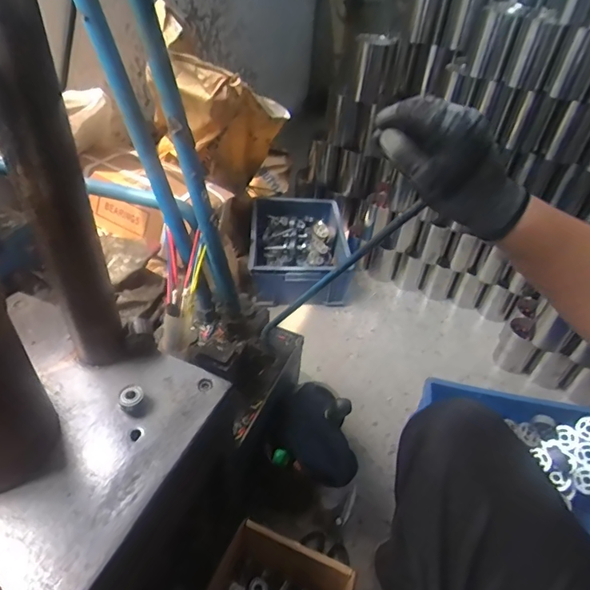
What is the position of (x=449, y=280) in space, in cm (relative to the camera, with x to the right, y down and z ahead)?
(45.7, -4.4, 132.0)

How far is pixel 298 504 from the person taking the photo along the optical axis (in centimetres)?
89.3

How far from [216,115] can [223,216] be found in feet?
0.82

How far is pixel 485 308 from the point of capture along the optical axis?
4.325 feet

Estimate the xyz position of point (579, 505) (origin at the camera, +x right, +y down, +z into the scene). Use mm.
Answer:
(554, 411, 871)

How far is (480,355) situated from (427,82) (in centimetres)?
80.2

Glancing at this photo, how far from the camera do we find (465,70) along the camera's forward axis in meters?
1.05

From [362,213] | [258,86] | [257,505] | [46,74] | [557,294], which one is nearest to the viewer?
[46,74]

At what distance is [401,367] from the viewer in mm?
1183

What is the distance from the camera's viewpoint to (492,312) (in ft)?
4.30

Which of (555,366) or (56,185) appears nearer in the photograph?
(56,185)

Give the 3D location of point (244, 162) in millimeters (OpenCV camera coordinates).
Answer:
(-145, -377, 1272)

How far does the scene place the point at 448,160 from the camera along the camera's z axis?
38.9 cm

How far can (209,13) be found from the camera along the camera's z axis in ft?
4.84

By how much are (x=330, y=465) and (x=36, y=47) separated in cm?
69.6

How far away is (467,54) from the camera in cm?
105.8

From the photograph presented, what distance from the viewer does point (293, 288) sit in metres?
1.28

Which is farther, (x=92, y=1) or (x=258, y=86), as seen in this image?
(x=258, y=86)

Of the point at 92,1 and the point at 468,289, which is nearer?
the point at 92,1

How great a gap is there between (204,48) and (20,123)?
1325mm

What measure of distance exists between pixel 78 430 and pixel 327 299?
2.931 feet

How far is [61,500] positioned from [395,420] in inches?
30.42

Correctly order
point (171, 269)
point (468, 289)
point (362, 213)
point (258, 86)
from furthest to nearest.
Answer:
point (258, 86) > point (362, 213) > point (468, 289) > point (171, 269)
